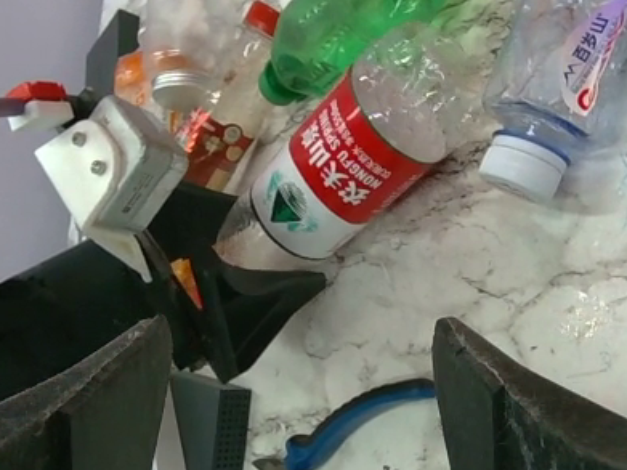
- In this photo, does the spot at (622, 361) lie less than 33 cm from the point the shot was taken from?
- Yes.
- In this photo, does the spot at (135, 154) lie less than 11 cm from the point the shot was taken from?
- No.
- In this photo, does the spot at (542, 356) lie less than 10 cm from the point the shot was taken from?
- No.
- In this photo, does the spot at (489, 36) lie less than 70 cm from the point the shot was taken from?
- Yes.
